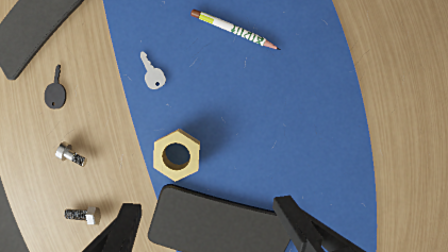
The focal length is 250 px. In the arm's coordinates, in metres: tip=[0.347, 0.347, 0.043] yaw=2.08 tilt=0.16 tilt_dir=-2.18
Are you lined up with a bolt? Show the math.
Bolt: pixel (67, 152)
Spot straight below the gripper: (207, 162)
Error right in the image: about -0.137 m
Error up in the image: about 0.009 m
Image right, in the arm's axes = (cos(yaw), sin(yaw)) = (cos(2.08), sin(2.08)) = (-0.487, 0.873)
Image up, in the arm's axes = (-sin(yaw), cos(yaw)) = (-0.873, -0.487)
Move = error right * image right + error up * image up = -0.137 * (-0.487, 0.873) + 0.009 * (-0.873, -0.487) = (0.059, -0.124) m
Goal = tip + move = (0.347, 0.347) + (0.059, -0.124) = (0.406, 0.223) m
Distance to move = sqrt(0.059^2 + (-0.124)^2) = 0.137 m
Lined up (within 0.02 m)? 0.137 >= 0.02, so no
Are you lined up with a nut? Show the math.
Nut: pixel (171, 167)
Spot straight below the gripper: (207, 162)
Error right in the image: about -0.031 m
Error up in the image: about -0.001 m
Image right, in the arm's axes = (cos(yaw), sin(yaw)) = (cos(2.08), sin(2.08)) = (-0.487, 0.873)
Image up, in the arm's axes = (-sin(yaw), cos(yaw)) = (-0.873, -0.487)
Move = error right * image right + error up * image up = -0.031 * (-0.487, 0.873) + (-0.001) * (-0.873, -0.487) = (0.016, -0.027) m
Goal = tip + move = (0.347, 0.347) + (0.016, -0.027) = (0.363, 0.320) m
Distance to move = sqrt(0.016^2 + (-0.027)^2) = 0.031 m
Lined up (within 0.02 m)? 0.031 >= 0.02, so no
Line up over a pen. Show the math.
Pen: pixel (232, 28)
Spot straight below the gripper: (207, 162)
Error right in the image: about 0.026 m
Error up in the image: about 0.123 m
Image right, in the arm's axes = (cos(yaw), sin(yaw)) = (cos(2.08), sin(2.08)) = (-0.487, 0.873)
Image up, in the arm's axes = (-sin(yaw), cos(yaw)) = (-0.873, -0.487)
Move = error right * image right + error up * image up = 0.026 * (-0.487, 0.873) + 0.123 * (-0.873, -0.487) = (-0.120, -0.037) m
Goal = tip + move = (0.347, 0.347) + (-0.120, -0.037) = (0.227, 0.310) m
Distance to move = sqrt((-0.120)^2 + (-0.037)^2) = 0.126 m
Lined up to begin with (within 0.02 m)? 0.126 >= 0.02, so no
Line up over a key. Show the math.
Key: pixel (152, 73)
Spot straight below the gripper: (207, 162)
Error right in the image: about -0.049 m
Error up in the image: about 0.083 m
Image right, in the arm's axes = (cos(yaw), sin(yaw)) = (cos(2.08), sin(2.08)) = (-0.487, 0.873)
Image up, in the arm's axes = (-sin(yaw), cos(yaw)) = (-0.873, -0.487)
Move = error right * image right + error up * image up = -0.049 * (-0.487, 0.873) + 0.083 * (-0.873, -0.487) = (-0.049, -0.083) m
Goal = tip + move = (0.347, 0.347) + (-0.049, -0.083) = (0.298, 0.264) m
Distance to move = sqrt((-0.049)^2 + (-0.083)^2) = 0.096 m
Lined up to begin with (within 0.02 m)? 0.096 >= 0.02, so no
